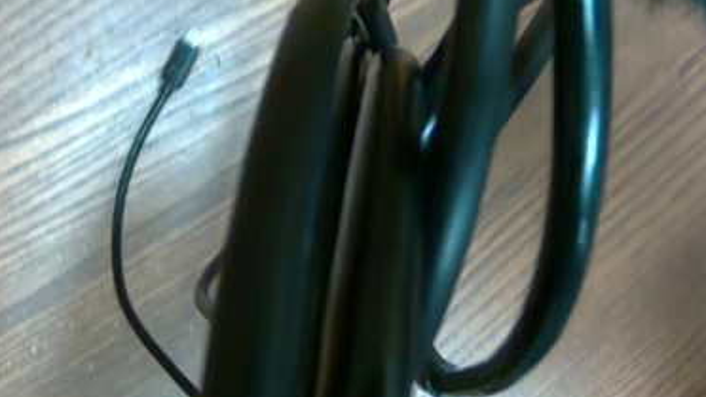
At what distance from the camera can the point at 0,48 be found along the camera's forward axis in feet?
0.945

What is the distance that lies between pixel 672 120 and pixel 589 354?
154mm

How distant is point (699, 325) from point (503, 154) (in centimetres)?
17.6

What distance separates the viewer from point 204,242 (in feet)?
1.050

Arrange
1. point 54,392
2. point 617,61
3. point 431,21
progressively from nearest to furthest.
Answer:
point 54,392
point 431,21
point 617,61

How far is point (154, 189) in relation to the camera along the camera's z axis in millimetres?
312

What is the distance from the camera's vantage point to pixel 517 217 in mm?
372

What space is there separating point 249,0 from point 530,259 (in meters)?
0.219

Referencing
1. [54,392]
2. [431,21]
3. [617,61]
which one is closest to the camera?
[54,392]

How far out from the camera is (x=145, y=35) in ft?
1.010

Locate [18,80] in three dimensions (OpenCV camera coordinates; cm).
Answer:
(-16.6, -5.8, 29.1)

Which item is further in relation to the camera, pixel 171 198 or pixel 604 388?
pixel 604 388

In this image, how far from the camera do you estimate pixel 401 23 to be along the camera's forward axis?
0.347 meters

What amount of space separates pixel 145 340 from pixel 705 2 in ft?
0.918

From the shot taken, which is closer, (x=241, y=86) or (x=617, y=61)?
(x=241, y=86)

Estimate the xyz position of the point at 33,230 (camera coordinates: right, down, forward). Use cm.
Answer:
(-16.0, 1.6, 29.5)

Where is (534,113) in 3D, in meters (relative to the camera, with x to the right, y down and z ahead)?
(0.106, -0.050, 0.373)

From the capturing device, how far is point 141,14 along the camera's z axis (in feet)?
1.007

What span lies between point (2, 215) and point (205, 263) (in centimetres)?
10.3

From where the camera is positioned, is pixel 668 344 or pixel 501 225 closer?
pixel 501 225

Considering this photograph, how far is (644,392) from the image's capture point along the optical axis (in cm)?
40.2

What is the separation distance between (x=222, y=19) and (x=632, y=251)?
11.12 inches

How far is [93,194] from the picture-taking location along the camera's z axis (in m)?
0.303
